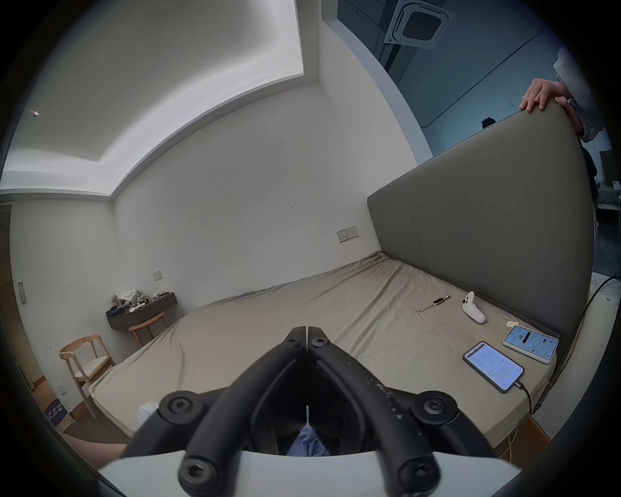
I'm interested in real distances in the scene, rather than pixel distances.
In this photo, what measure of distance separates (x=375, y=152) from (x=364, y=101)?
0.592m

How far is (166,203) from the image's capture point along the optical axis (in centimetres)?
158.7

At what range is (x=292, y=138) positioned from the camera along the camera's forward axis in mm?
1479

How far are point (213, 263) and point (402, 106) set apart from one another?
1.918 metres

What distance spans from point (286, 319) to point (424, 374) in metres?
0.706

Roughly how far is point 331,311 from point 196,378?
26.30 inches

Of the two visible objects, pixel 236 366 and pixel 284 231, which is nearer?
pixel 236 366

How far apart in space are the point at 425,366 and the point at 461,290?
379mm

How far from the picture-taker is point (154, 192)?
5.176 ft

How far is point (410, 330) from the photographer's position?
1.597 ft

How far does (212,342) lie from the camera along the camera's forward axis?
0.809m

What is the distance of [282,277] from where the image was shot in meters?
1.626

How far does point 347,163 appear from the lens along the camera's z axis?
4.874 feet

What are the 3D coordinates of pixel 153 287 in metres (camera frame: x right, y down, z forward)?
(-1.970, 0.486, 1.717)

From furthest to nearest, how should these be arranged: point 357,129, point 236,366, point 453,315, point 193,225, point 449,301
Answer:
1. point 193,225
2. point 357,129
3. point 236,366
4. point 449,301
5. point 453,315

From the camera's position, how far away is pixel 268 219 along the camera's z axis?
5.159 feet

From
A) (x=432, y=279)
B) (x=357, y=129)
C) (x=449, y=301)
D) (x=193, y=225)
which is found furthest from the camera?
(x=193, y=225)

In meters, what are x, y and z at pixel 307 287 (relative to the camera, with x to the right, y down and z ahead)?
(-0.025, 0.279, 1.325)

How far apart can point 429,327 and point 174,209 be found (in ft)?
7.378

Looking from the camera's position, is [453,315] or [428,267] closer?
[453,315]

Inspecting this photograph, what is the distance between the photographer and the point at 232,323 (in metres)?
1.030

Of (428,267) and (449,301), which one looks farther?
(428,267)

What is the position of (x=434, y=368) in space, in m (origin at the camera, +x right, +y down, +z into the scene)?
(0.295, 0.285, 0.313)
